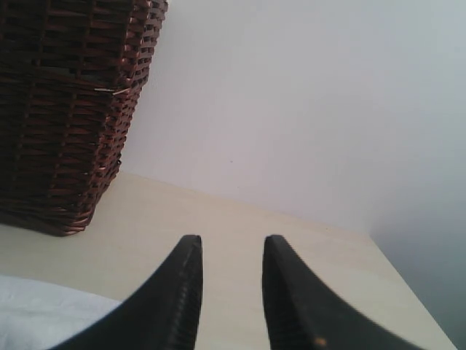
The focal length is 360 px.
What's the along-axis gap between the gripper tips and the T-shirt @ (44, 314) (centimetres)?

about 16.7 centimeters

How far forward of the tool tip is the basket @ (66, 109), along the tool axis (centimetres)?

about 30.4 centimeters

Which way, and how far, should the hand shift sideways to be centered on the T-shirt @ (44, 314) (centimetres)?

left 17.3 centimeters

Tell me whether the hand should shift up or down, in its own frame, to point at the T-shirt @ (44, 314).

down

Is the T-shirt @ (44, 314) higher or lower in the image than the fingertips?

lower

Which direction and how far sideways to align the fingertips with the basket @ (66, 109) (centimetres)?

left 18.3 centimeters

